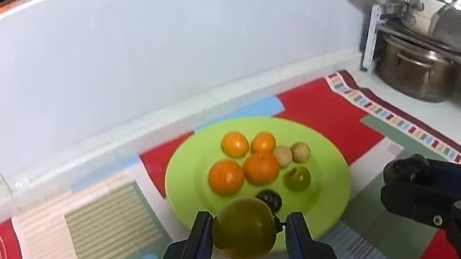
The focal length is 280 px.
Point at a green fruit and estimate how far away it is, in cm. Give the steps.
Position in the image: (244, 234)
Opposite edges: (212, 229), (276, 229)
Apparent size = 276 - 212 = 64 px
Real size ≈ 2.6 cm
Distance = focal length × real size / apparent size = 280 × 2.6 / 64 = 11.4 cm
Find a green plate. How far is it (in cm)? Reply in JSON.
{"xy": [325, 204], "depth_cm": 29.0}
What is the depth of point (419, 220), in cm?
11.6
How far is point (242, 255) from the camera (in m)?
0.107
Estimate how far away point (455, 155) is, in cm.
36.9
